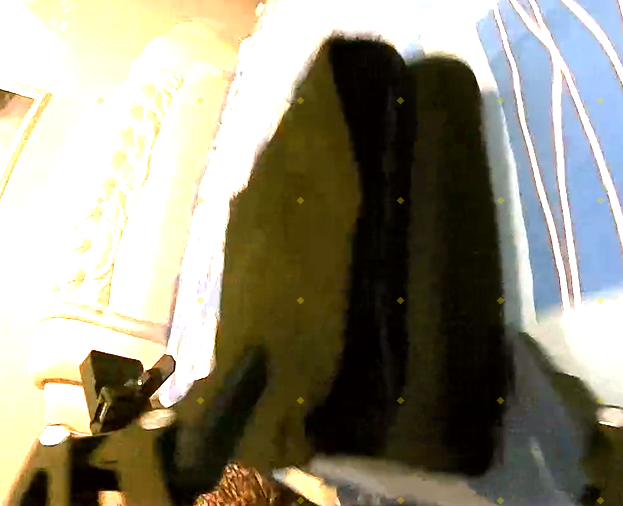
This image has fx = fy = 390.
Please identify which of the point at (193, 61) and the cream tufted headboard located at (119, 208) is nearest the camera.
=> cream tufted headboard located at (119, 208)
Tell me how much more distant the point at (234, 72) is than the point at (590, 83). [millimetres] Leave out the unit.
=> 1713
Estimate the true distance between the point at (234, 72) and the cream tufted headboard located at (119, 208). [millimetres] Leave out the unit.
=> 877
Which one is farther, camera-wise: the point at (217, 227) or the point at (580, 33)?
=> point at (217, 227)
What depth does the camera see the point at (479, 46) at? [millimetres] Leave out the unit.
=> 149
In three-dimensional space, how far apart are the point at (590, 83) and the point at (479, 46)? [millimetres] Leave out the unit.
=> 72
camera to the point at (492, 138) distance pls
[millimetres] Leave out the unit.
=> 132
